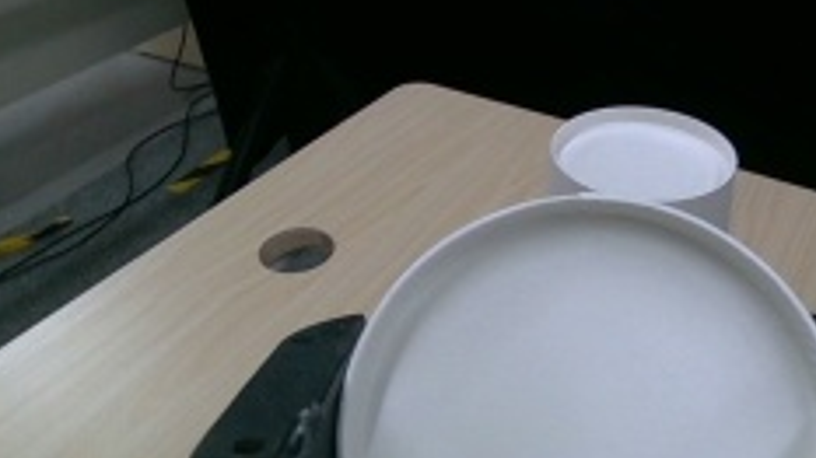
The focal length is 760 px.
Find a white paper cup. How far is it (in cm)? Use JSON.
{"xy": [646, 155], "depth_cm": 21.9}
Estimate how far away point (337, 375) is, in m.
0.084
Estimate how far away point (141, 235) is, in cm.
155.3
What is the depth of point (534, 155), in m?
0.591
